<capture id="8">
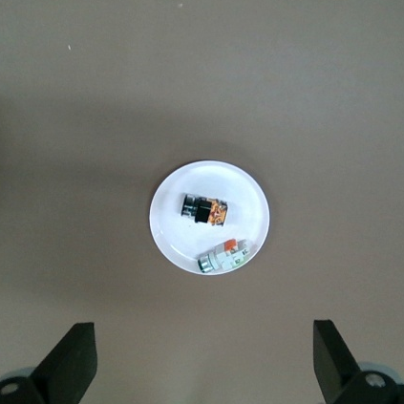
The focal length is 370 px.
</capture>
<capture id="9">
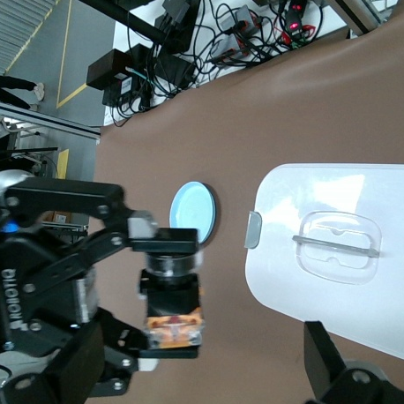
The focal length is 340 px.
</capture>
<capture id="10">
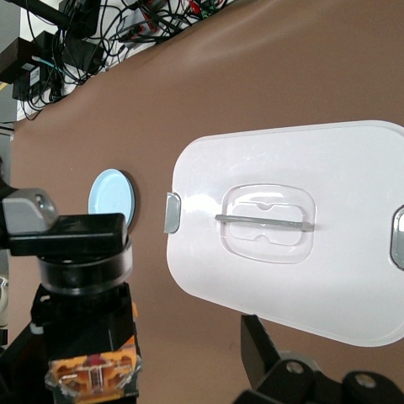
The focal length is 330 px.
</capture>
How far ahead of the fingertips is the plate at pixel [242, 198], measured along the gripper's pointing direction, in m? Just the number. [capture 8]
0.42
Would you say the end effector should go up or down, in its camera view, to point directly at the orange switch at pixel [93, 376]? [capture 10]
down
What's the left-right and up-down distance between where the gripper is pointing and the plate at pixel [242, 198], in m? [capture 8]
0.04 to the right, 0.00 up
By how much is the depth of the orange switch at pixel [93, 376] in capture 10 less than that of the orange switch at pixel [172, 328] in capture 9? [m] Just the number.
0.10
